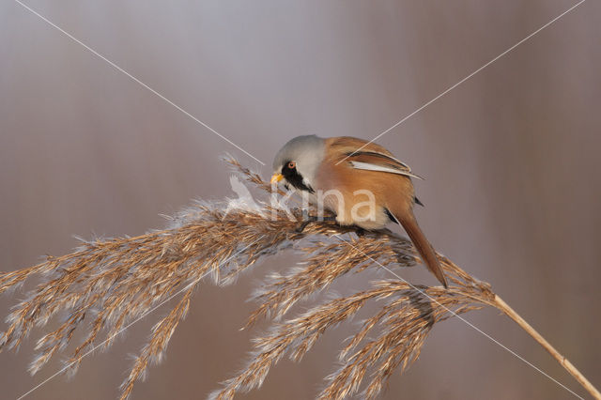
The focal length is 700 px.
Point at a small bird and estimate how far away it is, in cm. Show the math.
Position in the image: (356, 186)
Endpoints: (286, 143), (446, 280)
Size in the image = sqrt((446 - 286)**2 + (280 - 143)**2) = 211 px
Physical size ~ 12.0 cm
Depth = focal length * physical size / size in the image = 700 * 12.0 / 211 = 39.8 cm
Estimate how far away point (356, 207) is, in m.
0.392
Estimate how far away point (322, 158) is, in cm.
40.5
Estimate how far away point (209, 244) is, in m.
0.339
